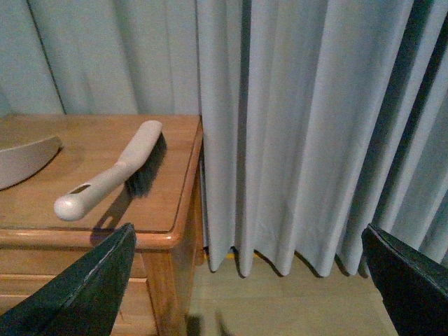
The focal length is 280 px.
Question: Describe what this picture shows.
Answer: A brush with a pale handle and dark bristles lies on a brown wooden cabinet next to a light grey curtain, with a pale object partly in view at the left and dark gripper fingers at the lower edges.

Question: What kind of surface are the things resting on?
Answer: A brown wooden cabinet top

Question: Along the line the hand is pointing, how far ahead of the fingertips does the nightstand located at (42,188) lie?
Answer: 271 mm.

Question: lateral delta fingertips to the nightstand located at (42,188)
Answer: Left 283 mm.

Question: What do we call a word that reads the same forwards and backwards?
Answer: It is called a palindrome.

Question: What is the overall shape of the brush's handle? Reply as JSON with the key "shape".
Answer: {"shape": "long with rounded ends"}

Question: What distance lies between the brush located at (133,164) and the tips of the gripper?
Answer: 311 mm.

